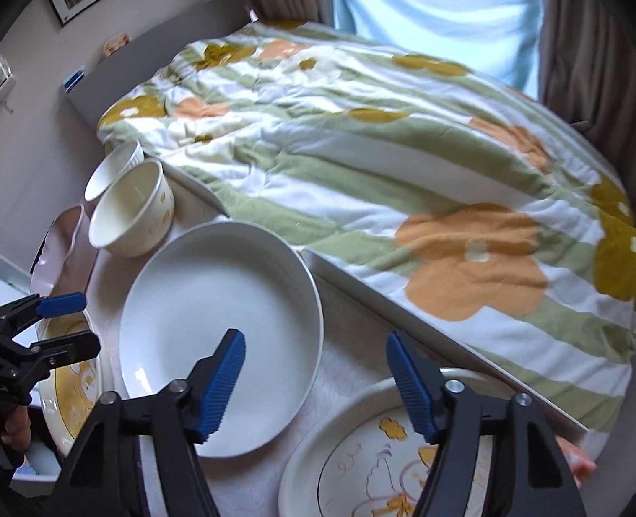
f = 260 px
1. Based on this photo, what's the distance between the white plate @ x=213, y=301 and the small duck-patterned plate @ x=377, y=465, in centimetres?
17.8 centimetres
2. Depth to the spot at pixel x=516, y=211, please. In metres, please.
0.378 metres
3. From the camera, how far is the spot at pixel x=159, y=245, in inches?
9.5 inches
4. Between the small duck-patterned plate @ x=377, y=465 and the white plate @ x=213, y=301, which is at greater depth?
the white plate
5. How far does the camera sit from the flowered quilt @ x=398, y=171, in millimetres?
459 millimetres
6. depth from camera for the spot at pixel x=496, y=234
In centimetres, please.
37.5 centimetres
